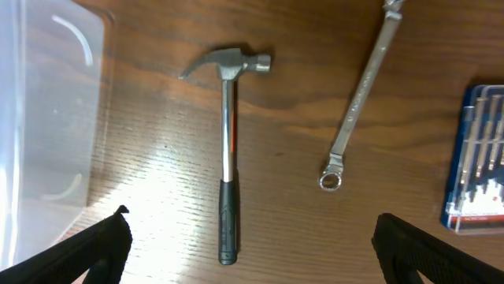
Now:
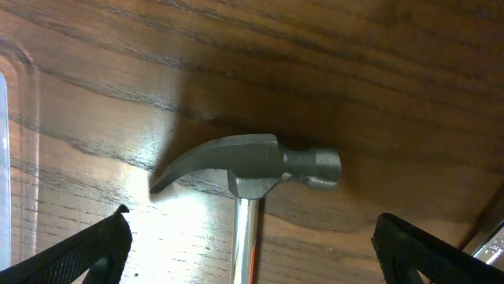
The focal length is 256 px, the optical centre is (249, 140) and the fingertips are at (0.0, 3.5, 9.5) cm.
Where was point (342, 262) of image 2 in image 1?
[283, 128]
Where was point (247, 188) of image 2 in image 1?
[226, 73]
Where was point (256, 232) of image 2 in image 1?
[233, 102]
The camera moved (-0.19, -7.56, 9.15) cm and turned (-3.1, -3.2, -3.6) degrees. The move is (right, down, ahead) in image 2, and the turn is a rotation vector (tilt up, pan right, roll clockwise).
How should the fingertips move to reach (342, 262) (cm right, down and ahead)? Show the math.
In image 1: (283, 128)
Lens distortion: small
Without the rotation = (283, 128) rotated by (3.1, 3.2, 3.6) degrees = (299, 117)
Parallax in y = 117 - 262 = -145 px
Pixels from centre = 117 - 140 = -23 px
Depth = (focal length × move down - pixels from centre × move ahead) / parallax = (256 × (-7.56) - (-23) × 9.15) / (-145) = (-1935.36 - (-210.45)) / (-145) = -1724.91 / (-145) = 11.9 cm
Right of the camera = (x - centre x) × depth / focal length = (342 - 249) × 11.9 / 256 = 4.3 cm
Down from the camera = (y - centre y) × depth / focal length = (262 - 140) × 11.9 / 256 = 5.7 cm
Offset = (right, down, depth) - fingertips = (4.3, 5.7, 11.9) - (0.0, 3.5, 9.5) = (4.3, 2.2, 2.4) cm
Between the fingers? no
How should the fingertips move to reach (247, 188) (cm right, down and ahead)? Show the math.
In image 1: (226, 73)
Lens distortion: small
Without the rotation = (226, 73) rotated by (3.1, 3.2, 3.6) degrees = (245, 57)
Parallax in y = 57 - 188 = -131 px
Pixels from centre = 57 - 140 = -83 px
Depth = (focal length × move down - pixels from centre × move ahead) / parallax = (256 × (-7.56) - (-83) × 9.15) / (-131) = (-1935.36 - (-759.45)) / (-131) = -1175.91 / (-131) = 9.0 cm
Right of the camera = (x - centre x) × depth / focal length = (247 - 249) × 9.0 / 256 = -0.1 cm
Down from the camera = (y - centre y) × depth / focal length = (188 - 140) × 9.0 / 256 = 1.7 cm
Offset = (right, down, depth) - fingertips = (-0.1, 1.7, 9.0) - (0.0, 3.5, 9.5) = (-0.1, -1.8, -0.5) cm
Between the fingers? no
